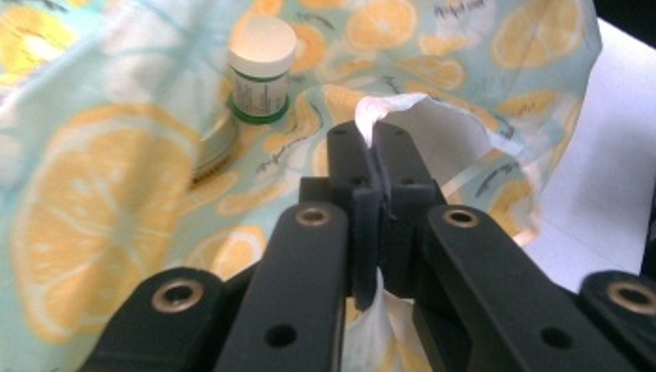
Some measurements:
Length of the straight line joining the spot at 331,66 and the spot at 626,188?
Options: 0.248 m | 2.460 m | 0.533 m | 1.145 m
0.248 m
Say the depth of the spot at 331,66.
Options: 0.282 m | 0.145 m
0.282 m
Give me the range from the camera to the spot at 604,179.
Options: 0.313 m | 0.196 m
0.313 m
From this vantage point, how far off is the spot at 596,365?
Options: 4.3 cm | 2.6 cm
4.3 cm
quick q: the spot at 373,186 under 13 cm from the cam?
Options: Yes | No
Yes
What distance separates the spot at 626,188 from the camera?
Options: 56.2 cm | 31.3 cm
31.3 cm
